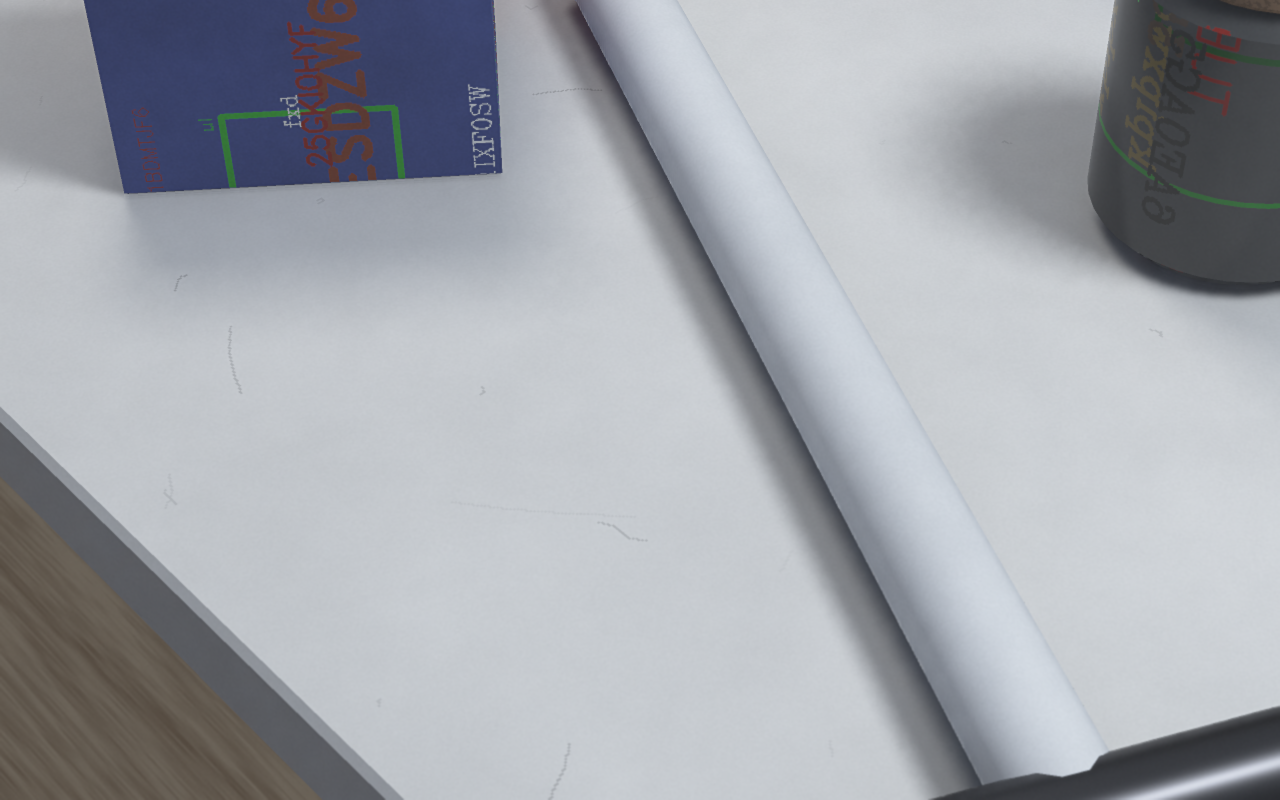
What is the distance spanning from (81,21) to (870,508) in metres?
0.302

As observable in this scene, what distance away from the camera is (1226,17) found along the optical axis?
1.725 feet

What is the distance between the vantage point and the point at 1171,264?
574 millimetres

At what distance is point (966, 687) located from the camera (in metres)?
0.460

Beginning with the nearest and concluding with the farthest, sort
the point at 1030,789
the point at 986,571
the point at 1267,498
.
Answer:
1. the point at 1030,789
2. the point at 986,571
3. the point at 1267,498

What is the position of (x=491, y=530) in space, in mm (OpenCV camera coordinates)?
(-33, 29, 521)

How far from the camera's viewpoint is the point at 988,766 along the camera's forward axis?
17.77 inches

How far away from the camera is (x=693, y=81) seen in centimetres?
60.1

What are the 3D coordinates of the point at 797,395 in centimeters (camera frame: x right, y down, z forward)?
(3.6, -0.1, 52.6)

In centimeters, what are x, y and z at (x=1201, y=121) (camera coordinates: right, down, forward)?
(13.1, -6.5, 54.3)

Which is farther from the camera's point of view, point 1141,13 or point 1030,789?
point 1141,13

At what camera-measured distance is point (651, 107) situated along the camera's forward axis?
60.3 centimetres

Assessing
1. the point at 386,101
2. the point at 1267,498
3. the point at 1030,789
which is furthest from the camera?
the point at 386,101

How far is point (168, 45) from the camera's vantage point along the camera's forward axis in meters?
0.579

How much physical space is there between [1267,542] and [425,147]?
23.6 cm

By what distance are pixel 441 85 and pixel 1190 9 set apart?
0.188m

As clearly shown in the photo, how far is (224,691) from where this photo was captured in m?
0.519

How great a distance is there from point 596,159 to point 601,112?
2.1 centimetres

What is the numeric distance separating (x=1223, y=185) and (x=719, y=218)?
12.0cm

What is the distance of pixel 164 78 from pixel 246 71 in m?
0.021

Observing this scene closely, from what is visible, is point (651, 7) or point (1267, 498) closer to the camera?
point (1267, 498)

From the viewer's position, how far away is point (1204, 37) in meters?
0.529
